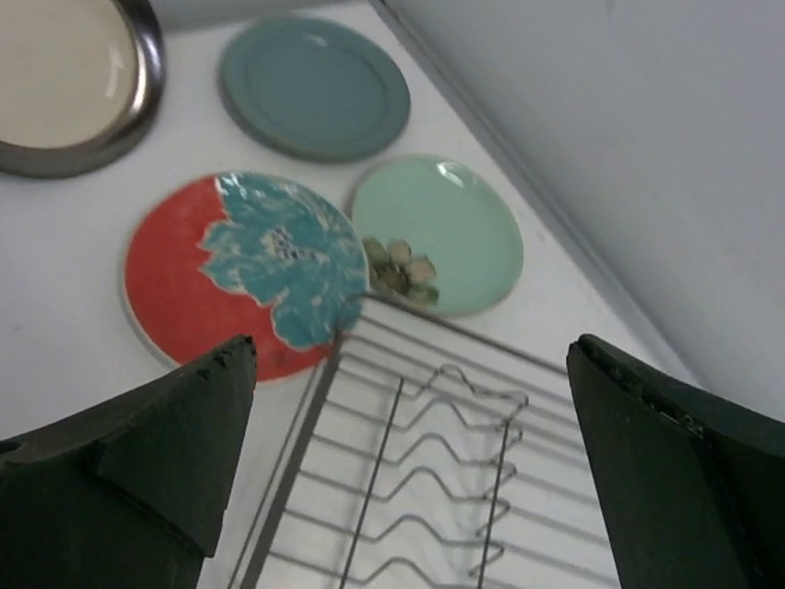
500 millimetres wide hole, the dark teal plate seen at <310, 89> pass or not Yes
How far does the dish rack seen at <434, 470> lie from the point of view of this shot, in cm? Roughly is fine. 48 centimetres
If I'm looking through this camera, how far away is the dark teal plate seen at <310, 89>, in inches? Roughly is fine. 25 inches
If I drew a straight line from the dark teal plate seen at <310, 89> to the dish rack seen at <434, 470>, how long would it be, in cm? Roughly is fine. 44 centimetres
